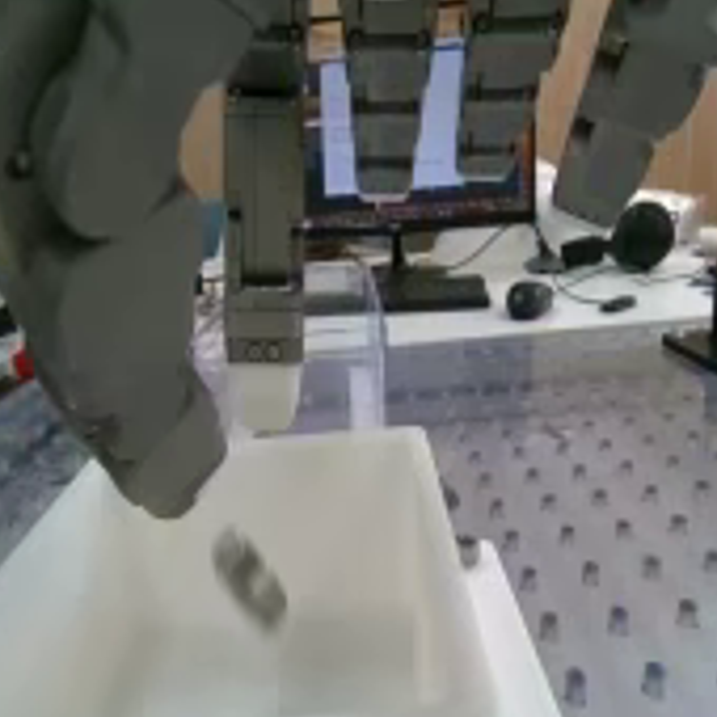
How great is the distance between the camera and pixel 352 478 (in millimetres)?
186

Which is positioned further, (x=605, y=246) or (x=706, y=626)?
(x=605, y=246)

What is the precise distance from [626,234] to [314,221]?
0.590 meters

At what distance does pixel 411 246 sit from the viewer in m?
1.396

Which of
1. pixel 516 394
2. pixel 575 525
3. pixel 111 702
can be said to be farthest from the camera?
pixel 516 394

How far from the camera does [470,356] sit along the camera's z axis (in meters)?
0.482

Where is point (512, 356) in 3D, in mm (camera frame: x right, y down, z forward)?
(125, -1, 471)

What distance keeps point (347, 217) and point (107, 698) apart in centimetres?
101.7

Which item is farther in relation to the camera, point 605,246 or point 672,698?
point 605,246

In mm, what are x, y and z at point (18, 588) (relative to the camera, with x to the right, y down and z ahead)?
(-79, 41, 132)

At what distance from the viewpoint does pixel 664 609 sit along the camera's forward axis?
200mm

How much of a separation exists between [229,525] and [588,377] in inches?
12.24

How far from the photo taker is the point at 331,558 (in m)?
0.188

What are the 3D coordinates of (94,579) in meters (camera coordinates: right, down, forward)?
(-0.077, 0.049, 0.165)

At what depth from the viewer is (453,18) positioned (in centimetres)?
109.6

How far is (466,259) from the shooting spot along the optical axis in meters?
1.290

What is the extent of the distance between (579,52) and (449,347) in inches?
93.85

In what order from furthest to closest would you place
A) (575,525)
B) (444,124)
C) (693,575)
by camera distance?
(444,124)
(575,525)
(693,575)

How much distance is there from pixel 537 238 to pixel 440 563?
3.803 ft

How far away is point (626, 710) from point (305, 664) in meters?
0.096

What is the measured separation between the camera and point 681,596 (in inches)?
8.10

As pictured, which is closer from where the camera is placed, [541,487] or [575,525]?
[575,525]

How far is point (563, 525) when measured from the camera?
0.253 m
